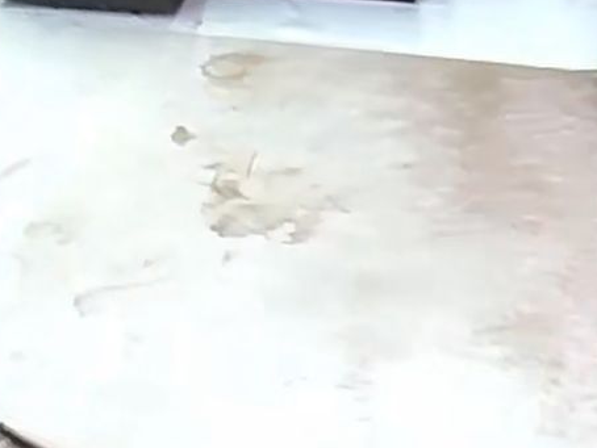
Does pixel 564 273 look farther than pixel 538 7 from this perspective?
No

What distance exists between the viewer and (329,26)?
36.9cm

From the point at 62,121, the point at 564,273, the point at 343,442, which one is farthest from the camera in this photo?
the point at 62,121

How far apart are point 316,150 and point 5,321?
11.1cm

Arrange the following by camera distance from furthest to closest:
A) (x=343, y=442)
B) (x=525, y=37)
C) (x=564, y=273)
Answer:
(x=525, y=37), (x=564, y=273), (x=343, y=442)

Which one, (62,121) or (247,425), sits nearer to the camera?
(247,425)

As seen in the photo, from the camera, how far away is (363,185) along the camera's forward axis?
1.019 feet

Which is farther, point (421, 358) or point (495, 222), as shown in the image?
point (495, 222)

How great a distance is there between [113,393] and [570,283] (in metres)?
0.130

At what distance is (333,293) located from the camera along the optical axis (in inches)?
11.01

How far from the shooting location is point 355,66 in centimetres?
35.2

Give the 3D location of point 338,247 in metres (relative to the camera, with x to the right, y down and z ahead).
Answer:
(0.012, 0.007, 0.292)

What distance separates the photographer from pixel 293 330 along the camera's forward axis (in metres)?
0.273

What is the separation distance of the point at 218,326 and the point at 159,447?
0.038 metres

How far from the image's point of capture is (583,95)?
338 millimetres

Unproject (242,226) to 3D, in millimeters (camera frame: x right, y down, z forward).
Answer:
(-17, 1, 299)

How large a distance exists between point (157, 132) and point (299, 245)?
7.0 centimetres

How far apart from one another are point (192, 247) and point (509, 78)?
5.18 inches

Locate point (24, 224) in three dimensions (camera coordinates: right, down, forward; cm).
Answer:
(-8.4, 0.0, 29.9)

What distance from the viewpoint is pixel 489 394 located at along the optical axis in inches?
10.16

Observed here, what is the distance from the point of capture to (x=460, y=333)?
271 millimetres

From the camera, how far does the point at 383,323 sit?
273 mm

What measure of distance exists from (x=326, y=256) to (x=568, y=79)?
118 mm
